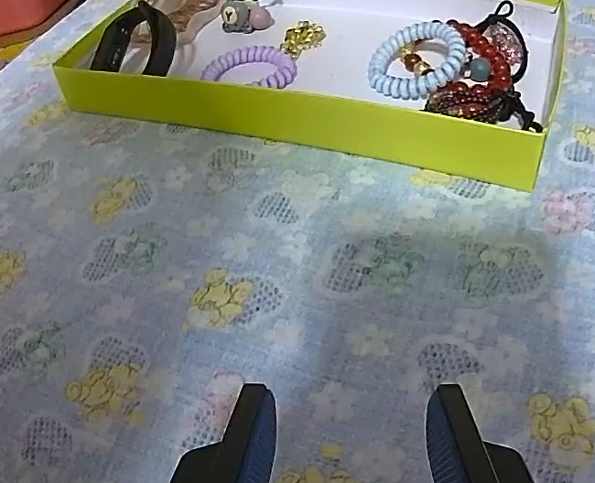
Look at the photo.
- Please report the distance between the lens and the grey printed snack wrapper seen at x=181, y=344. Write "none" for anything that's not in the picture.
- none
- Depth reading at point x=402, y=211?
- approximately 0.242 m
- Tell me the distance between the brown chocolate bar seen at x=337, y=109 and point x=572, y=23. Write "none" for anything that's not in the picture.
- none
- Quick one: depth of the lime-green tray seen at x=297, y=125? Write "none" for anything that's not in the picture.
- approximately 0.269 m
